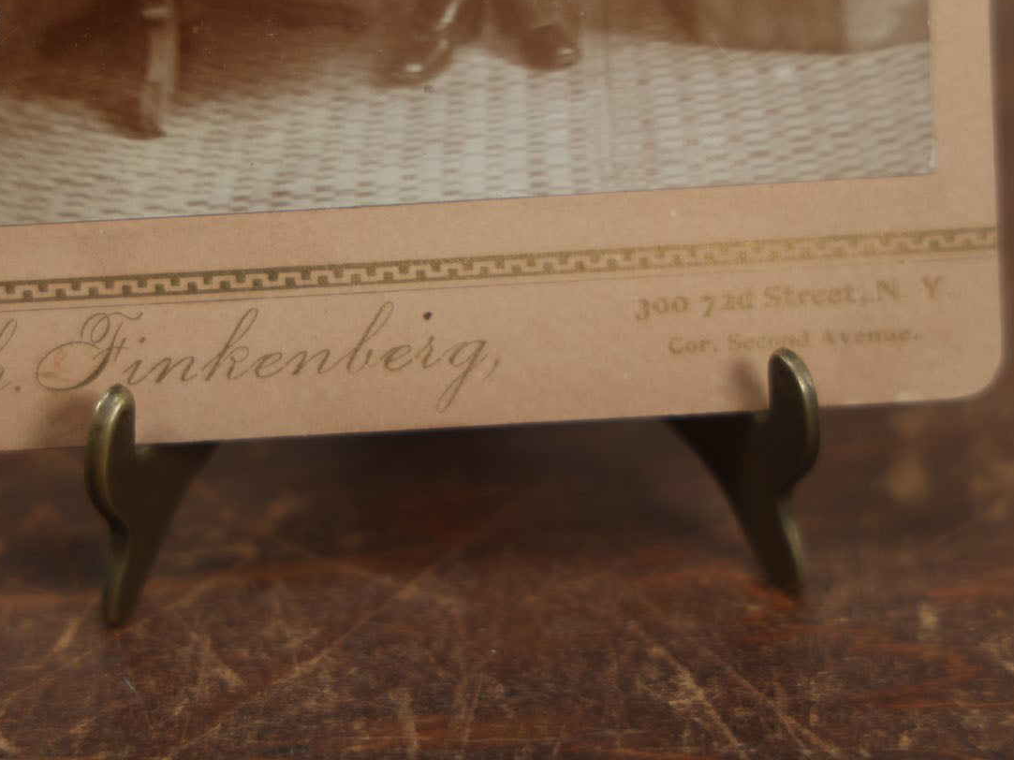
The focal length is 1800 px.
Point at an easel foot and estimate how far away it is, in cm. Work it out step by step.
Position in the image: (767, 465)
Edge pixels: (770, 360), (775, 584)
Apparent span = √((775 − 770)² + (584 − 360)²) = 224 px
Physical span ≈ 2.1 cm
Depth = focal length × physical span / apparent span = 1800 × 2.1 / 224 = 16.9 cm
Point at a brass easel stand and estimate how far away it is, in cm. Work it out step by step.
Position in the image: (717, 441)
Edge pixels: (92, 501), (814, 462)
Apparent span = √((814 − 92)² + (501 − 462)²) = 723 px
Physical span ≈ 6.7 cm
Depth = focal length × physical span / apparent span = 1800 × 6.7 / 723 = 16.7 cm
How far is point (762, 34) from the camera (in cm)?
16.8
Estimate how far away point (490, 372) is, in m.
0.17
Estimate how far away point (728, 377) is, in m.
0.17
